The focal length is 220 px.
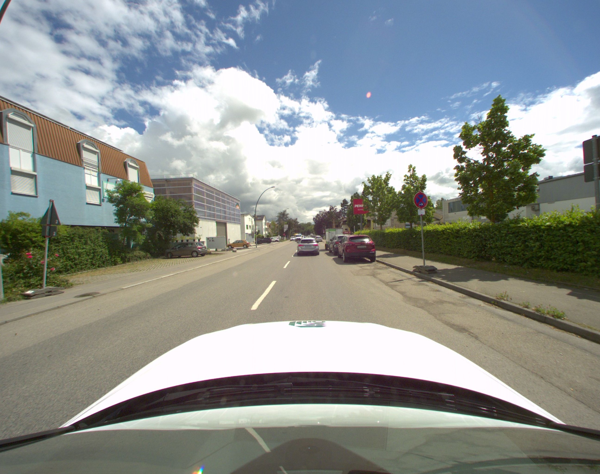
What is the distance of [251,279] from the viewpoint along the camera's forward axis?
8579 mm

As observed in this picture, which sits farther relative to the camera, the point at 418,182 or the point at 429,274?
the point at 418,182

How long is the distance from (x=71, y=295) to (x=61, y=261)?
1.53 m

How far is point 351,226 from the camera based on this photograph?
43.0m

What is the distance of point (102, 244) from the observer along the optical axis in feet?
55.1

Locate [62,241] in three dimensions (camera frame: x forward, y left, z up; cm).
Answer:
(1392, 1498, -33)

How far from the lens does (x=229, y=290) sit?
676cm

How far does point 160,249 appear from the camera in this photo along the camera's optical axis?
23.1m

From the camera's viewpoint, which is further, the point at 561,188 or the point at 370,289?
the point at 561,188

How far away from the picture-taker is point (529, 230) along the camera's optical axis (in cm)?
684

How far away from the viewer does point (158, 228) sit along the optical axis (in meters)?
23.1

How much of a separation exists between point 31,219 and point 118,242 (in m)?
4.86

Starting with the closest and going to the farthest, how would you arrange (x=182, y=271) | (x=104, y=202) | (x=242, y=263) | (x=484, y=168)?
(x=484, y=168) → (x=182, y=271) → (x=242, y=263) → (x=104, y=202)

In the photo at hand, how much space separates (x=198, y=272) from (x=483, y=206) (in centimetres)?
1277

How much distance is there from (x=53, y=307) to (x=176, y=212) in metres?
19.7

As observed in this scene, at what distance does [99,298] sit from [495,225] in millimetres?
13113

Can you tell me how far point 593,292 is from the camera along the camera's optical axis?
15.7 ft

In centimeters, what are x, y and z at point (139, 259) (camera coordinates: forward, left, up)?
(2035, 1488, -216)

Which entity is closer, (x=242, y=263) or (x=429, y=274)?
(x=429, y=274)

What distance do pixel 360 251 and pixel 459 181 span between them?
551cm

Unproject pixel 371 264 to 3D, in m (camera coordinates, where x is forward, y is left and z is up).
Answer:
(11.95, -3.57, -1.50)

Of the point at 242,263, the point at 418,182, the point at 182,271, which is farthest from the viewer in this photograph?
the point at 418,182

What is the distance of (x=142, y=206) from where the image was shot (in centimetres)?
1843
